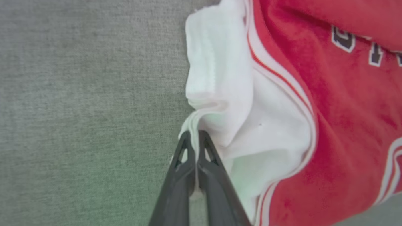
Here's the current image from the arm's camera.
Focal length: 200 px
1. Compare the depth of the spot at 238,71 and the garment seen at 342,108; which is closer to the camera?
spot at 238,71
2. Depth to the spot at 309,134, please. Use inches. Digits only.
4.4
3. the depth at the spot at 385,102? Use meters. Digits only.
0.147
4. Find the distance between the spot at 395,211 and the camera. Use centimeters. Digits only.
17.2
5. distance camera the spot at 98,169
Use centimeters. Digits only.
10.9
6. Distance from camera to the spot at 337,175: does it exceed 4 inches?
Yes.
